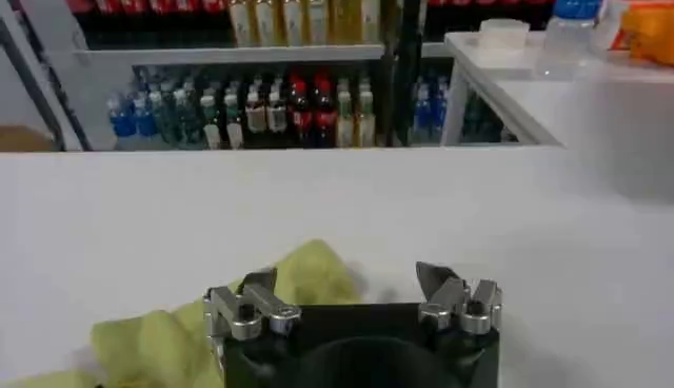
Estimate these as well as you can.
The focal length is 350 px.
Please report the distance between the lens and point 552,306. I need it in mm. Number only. 224
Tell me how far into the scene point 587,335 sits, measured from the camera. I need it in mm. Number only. 206
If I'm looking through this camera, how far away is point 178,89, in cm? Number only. 113.1
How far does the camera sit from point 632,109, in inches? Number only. 18.8
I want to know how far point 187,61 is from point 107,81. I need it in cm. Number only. 33.8
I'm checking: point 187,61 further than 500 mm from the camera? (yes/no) Yes
